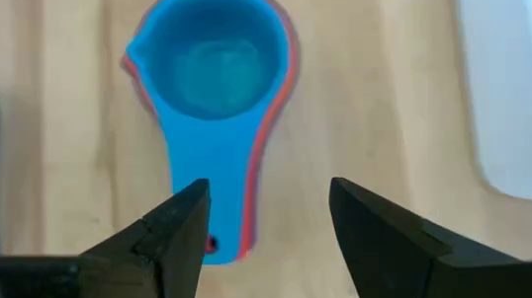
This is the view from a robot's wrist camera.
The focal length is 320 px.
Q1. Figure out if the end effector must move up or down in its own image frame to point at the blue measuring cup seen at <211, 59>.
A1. up

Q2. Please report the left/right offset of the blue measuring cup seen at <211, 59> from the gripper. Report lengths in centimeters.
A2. left 2.7 centimeters

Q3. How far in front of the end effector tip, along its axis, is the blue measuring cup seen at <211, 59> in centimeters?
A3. around 11.1 centimeters

